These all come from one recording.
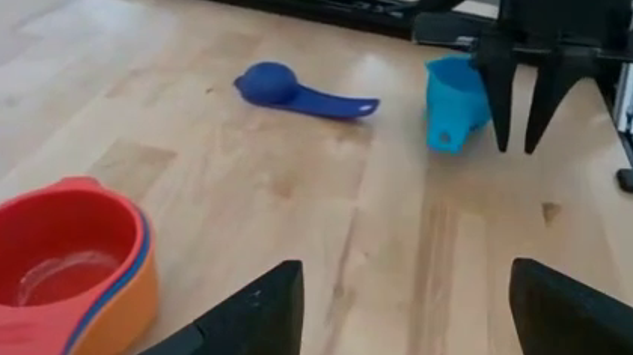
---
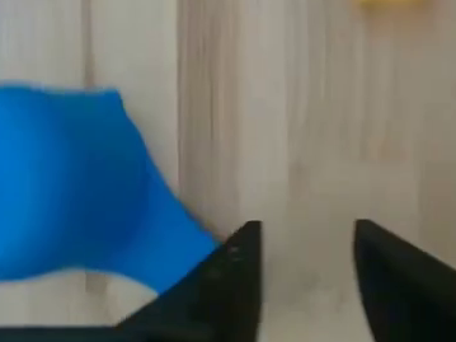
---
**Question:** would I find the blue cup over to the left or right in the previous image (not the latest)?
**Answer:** right

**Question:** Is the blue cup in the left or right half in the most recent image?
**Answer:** left

